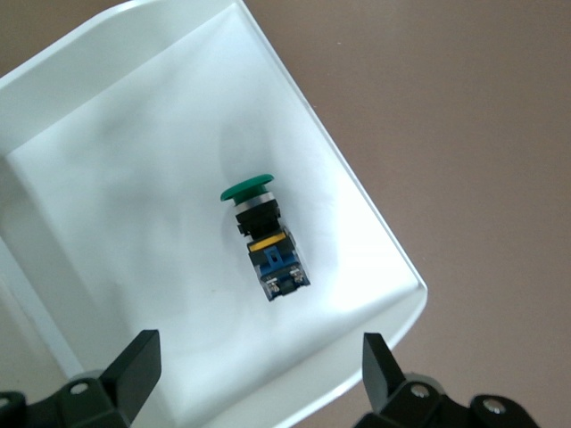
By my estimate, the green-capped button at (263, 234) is 225 mm from the camera.
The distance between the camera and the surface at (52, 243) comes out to 264 mm.
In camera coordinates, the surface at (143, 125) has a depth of 260 mm.
